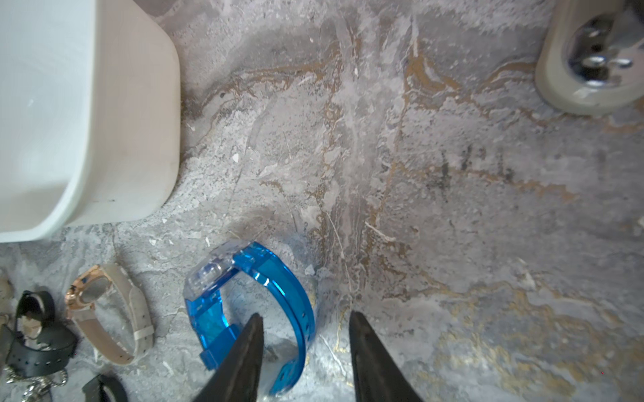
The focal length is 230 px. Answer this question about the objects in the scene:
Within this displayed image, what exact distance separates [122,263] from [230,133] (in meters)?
0.14

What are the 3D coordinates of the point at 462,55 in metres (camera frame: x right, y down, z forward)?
(0.080, -0.069, 0.116)

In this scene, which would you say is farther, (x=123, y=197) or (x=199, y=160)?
(x=199, y=160)

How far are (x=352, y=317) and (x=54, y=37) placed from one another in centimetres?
30.6

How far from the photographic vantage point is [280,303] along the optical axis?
10.9 cm

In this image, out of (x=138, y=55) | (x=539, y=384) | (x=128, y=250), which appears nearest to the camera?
(x=539, y=384)

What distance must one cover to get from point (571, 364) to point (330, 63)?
17.9cm

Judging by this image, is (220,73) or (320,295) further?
(220,73)

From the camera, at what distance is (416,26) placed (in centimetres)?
12.5

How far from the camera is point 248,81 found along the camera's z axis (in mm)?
158

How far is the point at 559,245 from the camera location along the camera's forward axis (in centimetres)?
9.9

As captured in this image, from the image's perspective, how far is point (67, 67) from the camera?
0.21 metres

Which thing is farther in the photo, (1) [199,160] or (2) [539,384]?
(1) [199,160]

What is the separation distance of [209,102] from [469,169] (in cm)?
17.3

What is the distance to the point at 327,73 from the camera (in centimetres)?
14.1

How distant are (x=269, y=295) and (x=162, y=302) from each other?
9.5 centimetres

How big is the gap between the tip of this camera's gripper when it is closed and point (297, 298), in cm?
2.0

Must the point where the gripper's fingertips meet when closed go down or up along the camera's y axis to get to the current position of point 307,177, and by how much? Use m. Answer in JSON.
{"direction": "up", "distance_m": 0.063}

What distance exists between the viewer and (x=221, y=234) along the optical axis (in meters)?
0.16

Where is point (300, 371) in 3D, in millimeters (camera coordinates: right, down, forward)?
(-4, 83, 115)

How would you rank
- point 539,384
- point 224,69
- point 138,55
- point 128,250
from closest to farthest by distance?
point 539,384 < point 138,55 < point 224,69 < point 128,250

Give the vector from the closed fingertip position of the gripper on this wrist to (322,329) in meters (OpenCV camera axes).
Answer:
(0.007, 0.020, 0.036)

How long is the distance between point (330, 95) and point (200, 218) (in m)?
0.12

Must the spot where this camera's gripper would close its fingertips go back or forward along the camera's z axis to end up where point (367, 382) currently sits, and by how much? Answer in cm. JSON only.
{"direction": "back", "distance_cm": 2.2}

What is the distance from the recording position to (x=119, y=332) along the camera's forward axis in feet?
0.62

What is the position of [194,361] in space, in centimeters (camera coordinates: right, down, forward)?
(-8.1, 10.8, 16.0)

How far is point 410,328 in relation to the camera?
0.380 ft
